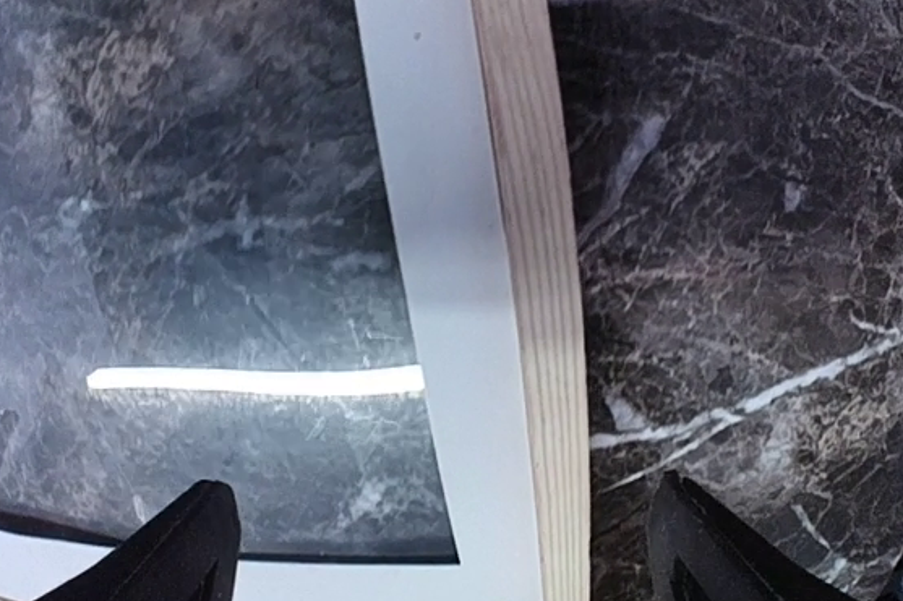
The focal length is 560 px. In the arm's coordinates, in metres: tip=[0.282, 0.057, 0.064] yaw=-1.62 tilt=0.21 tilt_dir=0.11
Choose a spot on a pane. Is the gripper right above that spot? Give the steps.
Pane: pixel (161, 196)
Where the gripper would land: (449, 389)
Offset right in the image: about -0.077 m
Offset up in the image: about 0.050 m
Image right, in the arm's axes = (cos(yaw), sin(yaw)) = (cos(-1.62), sin(-1.62)) = (-0.049, -0.999)
Image up, in the arm's axes = (-sin(yaw), cos(yaw)) = (0.999, -0.049)
Move = offset right * image right + offset up * image up = -0.077 * (-0.049, -0.999) + 0.050 * (0.999, -0.049) = (0.054, 0.074) m
New position = tip + move = (0.282, 0.057) + (0.054, 0.074) = (0.336, 0.131) m
Distance to move = sqrt(0.054^2 + 0.074^2) = 0.092 m
Lined up (within 0.02 m)? 0.092 >= 0.02, so no
